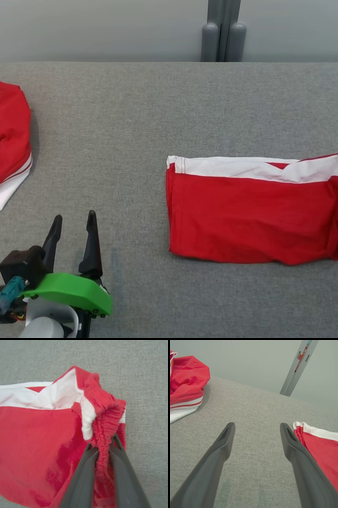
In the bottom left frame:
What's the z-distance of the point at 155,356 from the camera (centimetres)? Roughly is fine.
In camera coordinates, the point at 155,356 has a depth of 14cm.
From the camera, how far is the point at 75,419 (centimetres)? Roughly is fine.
The estimated depth of the point at 75,419 from the camera is 14cm.
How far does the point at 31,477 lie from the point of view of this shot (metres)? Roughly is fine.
The point at 31,477 appears at a camera distance of 0.15m.
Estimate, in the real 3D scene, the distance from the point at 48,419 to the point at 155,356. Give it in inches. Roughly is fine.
The real-world distance between the point at 48,419 and the point at 155,356 is approximately 7in.
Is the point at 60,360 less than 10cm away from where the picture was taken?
no
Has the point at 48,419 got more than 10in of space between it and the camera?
no
